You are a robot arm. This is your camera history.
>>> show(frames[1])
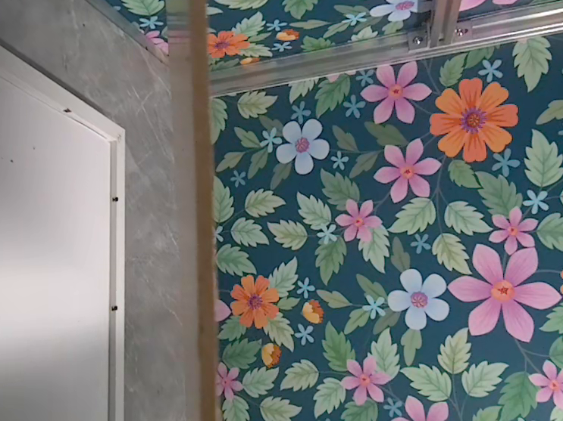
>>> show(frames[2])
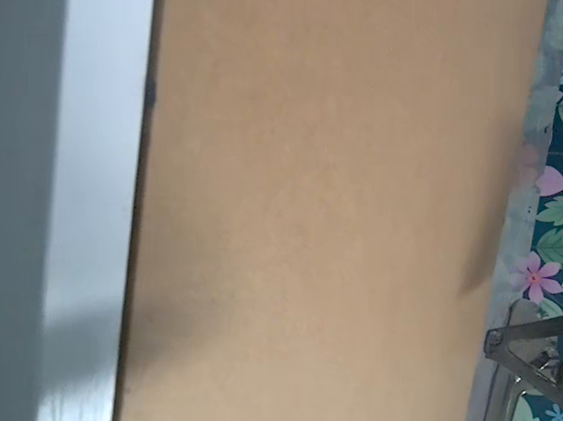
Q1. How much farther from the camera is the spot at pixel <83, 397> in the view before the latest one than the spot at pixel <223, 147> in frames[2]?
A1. 34.0 cm

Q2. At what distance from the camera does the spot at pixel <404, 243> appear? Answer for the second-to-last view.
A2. 84.0 cm

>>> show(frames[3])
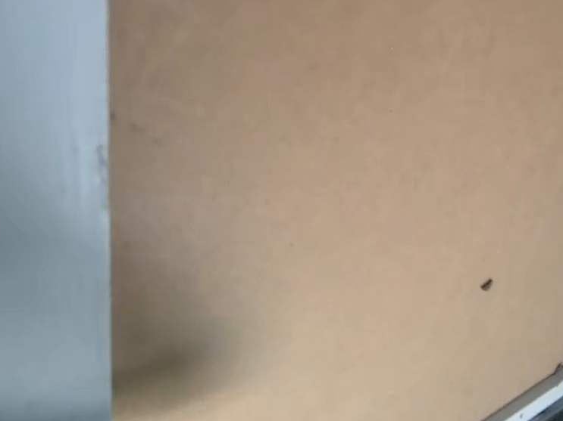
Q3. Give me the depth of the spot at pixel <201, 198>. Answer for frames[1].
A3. 7.0 cm

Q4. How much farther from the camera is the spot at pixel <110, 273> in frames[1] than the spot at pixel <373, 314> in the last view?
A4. 36.4 cm

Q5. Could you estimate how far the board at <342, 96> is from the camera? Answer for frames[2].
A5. 14.7 cm

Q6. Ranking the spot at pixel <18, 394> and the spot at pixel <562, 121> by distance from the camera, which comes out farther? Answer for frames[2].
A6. the spot at pixel <562, 121>

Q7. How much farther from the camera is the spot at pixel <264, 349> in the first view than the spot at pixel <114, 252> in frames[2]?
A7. 78.3 cm

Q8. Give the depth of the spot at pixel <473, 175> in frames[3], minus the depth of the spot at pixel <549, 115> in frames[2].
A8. -48.3 cm

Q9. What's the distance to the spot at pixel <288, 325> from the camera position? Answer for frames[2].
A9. 14.3 cm

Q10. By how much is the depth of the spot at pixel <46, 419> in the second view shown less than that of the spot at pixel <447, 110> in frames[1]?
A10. 75.9 cm

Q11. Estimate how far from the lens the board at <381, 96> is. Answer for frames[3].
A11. 10.5 cm

